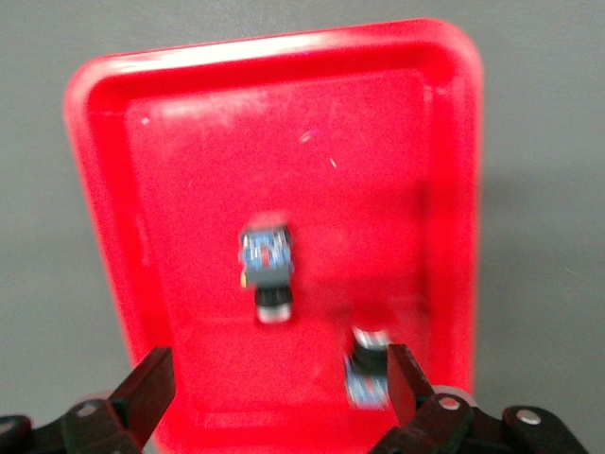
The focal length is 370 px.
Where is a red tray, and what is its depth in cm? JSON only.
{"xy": [343, 130], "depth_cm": 26.5}
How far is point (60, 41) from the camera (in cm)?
25.6
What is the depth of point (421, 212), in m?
0.28
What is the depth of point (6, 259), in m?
0.30
